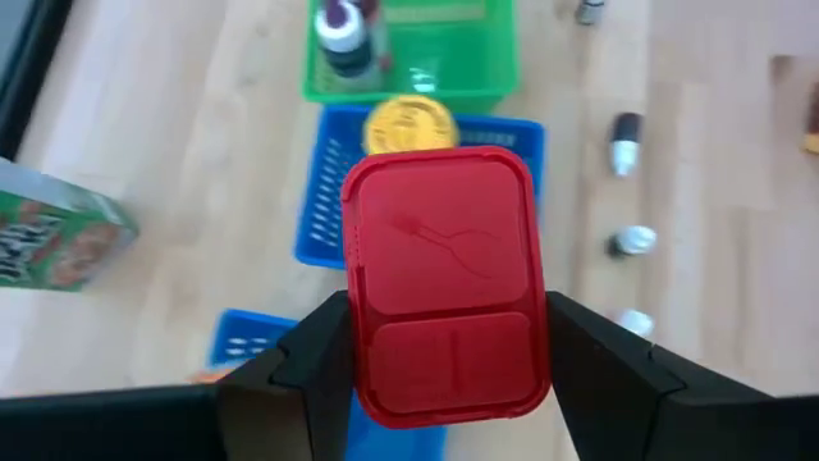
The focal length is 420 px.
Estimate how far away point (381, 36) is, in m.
0.307
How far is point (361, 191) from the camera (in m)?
0.096
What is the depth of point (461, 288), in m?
0.094
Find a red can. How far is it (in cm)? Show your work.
Position in the image: (445, 282)
Edge pixels: (434, 151), (457, 422)
Span in pixels = √((457 - 434)² + (422 - 151)²) = 272 px
Real span ≈ 6.2 cm
Depth = focal length × real span / span in pixels = 420 × 6.2 / 272 = 9.6 cm
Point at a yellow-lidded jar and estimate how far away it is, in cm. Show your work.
Position in the image: (410, 126)
Edge pixels: (363, 126), (452, 119)
Span in pixels = √((452 - 363)² + (126 - 119)²) = 89 px
Real span ≈ 4.8 cm
Depth = focal length × real span / span in pixels = 420 × 4.8 / 89 = 22.7 cm
